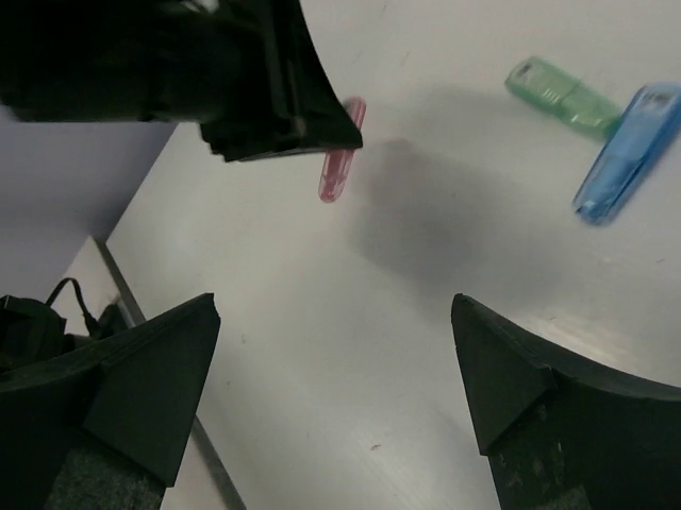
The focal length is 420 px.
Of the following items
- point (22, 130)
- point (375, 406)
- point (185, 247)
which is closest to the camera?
point (375, 406)

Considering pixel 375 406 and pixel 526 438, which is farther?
pixel 375 406

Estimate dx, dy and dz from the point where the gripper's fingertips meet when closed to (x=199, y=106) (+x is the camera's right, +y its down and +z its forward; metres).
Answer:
(-0.069, -0.091, 0.057)

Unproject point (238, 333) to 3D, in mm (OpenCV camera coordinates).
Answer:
(-102, 75, 384)

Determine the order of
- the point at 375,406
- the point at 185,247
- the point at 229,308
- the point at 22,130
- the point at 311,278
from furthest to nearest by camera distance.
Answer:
the point at 22,130 → the point at 185,247 → the point at 229,308 → the point at 311,278 → the point at 375,406

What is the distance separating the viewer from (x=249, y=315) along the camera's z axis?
385 mm

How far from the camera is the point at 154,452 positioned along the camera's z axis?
10.2 cm

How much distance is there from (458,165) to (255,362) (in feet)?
0.76

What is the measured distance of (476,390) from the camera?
120mm

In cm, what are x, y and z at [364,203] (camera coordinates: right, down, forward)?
(1.2, -4.0, 34.8)

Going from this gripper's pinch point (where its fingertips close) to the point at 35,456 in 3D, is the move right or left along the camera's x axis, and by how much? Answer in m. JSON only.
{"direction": "left", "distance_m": 0.043}

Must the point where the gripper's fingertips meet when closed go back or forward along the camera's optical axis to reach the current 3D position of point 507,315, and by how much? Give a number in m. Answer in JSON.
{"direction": "forward", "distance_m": 0.097}

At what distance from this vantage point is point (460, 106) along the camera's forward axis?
32.4 centimetres

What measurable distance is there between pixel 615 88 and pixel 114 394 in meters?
0.30

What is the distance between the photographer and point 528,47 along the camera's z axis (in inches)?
12.03

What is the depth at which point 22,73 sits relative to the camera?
0.15 metres

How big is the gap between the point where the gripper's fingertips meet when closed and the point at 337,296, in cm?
18.1

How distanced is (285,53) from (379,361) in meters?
0.20

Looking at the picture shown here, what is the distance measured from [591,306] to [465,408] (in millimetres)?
90

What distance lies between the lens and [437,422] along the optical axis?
24.8 cm

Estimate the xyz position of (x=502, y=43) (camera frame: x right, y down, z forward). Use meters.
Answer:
(0.119, -0.162, 0.321)

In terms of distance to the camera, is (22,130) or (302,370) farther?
(22,130)

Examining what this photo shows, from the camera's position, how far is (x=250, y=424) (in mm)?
336

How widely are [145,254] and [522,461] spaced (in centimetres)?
56.2

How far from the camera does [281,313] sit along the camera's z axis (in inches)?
14.19

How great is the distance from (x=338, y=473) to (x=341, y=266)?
0.492ft
